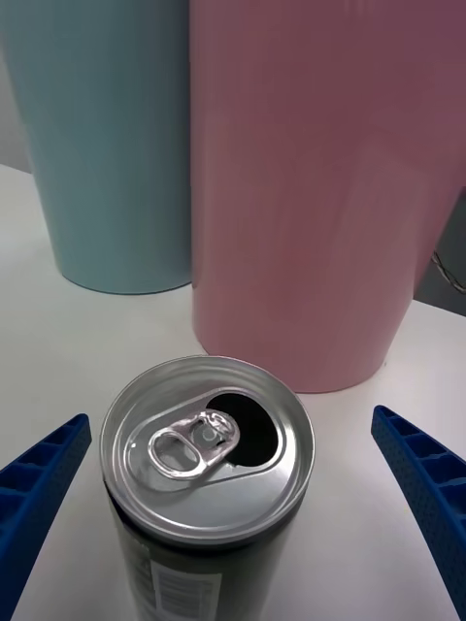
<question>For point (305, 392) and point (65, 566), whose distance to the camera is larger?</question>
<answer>Point (305, 392)</answer>
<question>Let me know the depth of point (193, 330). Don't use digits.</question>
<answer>Twenty-eight centimetres</answer>
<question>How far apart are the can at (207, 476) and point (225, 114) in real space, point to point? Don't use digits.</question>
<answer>Fifteen centimetres</answer>
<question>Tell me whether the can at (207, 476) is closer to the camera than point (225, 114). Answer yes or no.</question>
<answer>Yes</answer>
